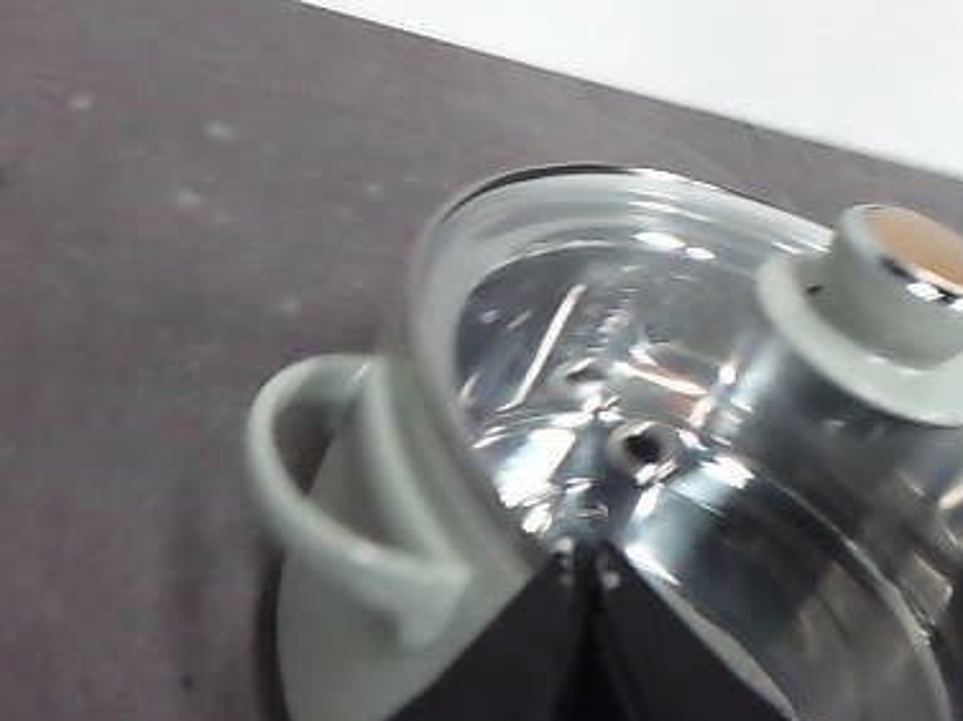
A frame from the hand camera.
The gripper needs to line up with the lid at column 826, row 502; what side-to-side move does that take? [inches] Positive means right. +3.5
How far does the arm still need to advance before the fingertips are even with the lid at column 826, row 502? [inches] 10.3
